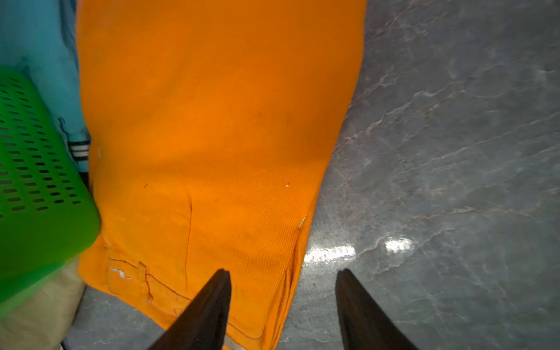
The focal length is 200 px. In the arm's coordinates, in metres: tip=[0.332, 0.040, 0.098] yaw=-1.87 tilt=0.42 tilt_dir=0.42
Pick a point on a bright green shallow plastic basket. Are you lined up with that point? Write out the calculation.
Bright green shallow plastic basket: pixel (49, 215)
Going straight down, the gripper lands at: (303, 228)
Error right in the image ≈ -0.209 m
Error up in the image ≈ 0.005 m
Image right, in the arm's axes = (cos(yaw), sin(yaw)) = (cos(-1.87), sin(-1.87)) = (-0.295, -0.956)
Image up, in the arm's axes = (-sin(yaw), cos(yaw)) = (0.956, -0.295)
Move = error right · image right + error up · image up = -0.209 · (-0.295, -0.956) + 0.005 · (0.956, -0.295) = (0.066, 0.198) m
Goal = tip + move = (0.332, 0.040) + (0.066, 0.198) = (0.398, 0.238) m
Distance to move = √(0.066² + 0.198²) = 0.209 m
Lined up (within 0.02 m)? 0.209 ≥ 0.02, so no
